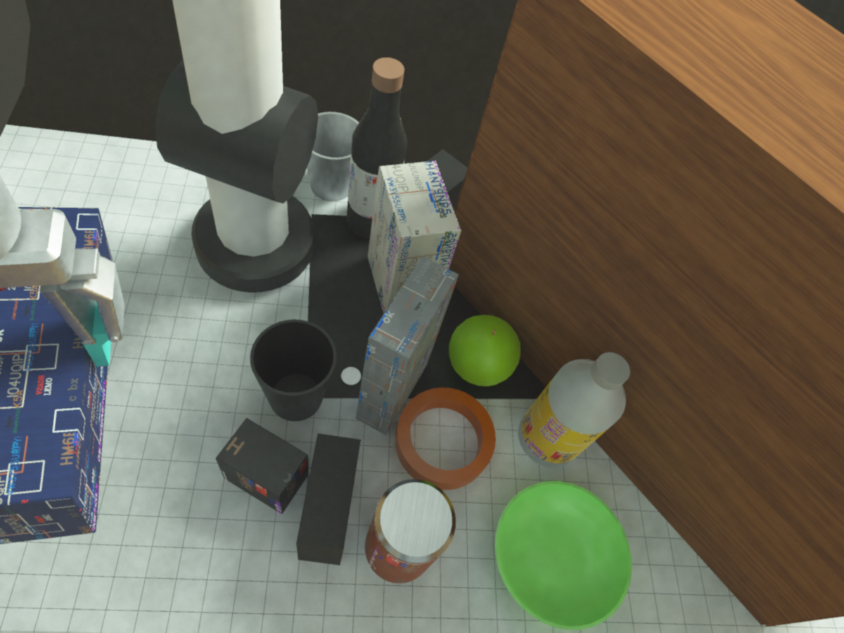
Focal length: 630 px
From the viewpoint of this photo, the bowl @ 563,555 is 0.63 m away.
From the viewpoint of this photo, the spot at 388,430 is 0.66 m away.
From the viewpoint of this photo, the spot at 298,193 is 0.81 m away.
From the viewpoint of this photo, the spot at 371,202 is 0.73 m away.
